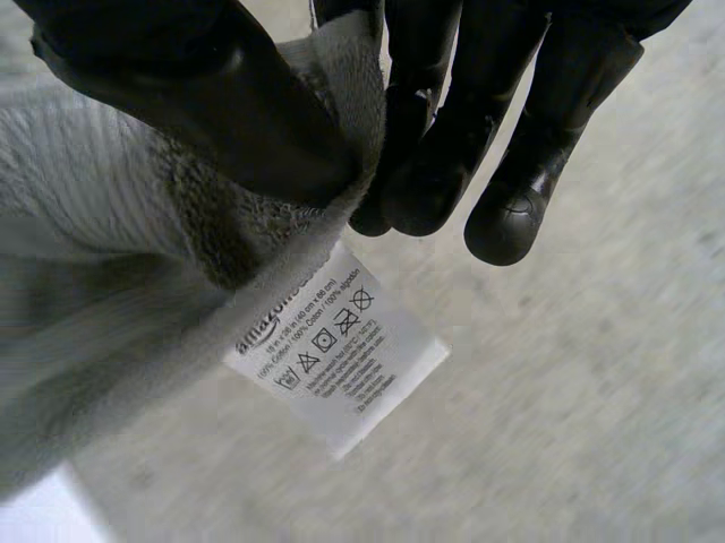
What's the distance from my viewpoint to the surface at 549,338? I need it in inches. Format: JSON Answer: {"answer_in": 22.8}
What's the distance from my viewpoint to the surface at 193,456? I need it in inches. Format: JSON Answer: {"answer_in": 22.5}
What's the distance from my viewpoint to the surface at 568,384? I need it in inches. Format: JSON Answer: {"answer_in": 22.4}
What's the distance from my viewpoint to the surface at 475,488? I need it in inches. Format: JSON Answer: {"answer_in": 21.6}
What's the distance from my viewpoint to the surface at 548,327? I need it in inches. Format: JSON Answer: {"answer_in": 22.9}
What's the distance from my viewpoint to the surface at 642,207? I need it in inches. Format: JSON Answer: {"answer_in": 23.9}
